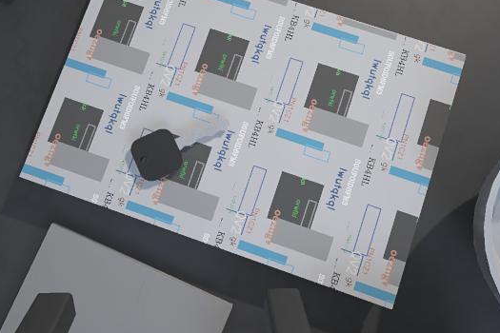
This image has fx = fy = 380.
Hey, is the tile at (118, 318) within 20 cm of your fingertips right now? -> yes
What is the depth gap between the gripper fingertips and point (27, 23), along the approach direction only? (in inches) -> around 6.5 in
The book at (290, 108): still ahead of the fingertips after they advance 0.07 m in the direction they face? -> yes
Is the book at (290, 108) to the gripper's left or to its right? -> right
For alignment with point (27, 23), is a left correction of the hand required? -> yes
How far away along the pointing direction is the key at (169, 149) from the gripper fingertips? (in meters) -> around 0.107 m
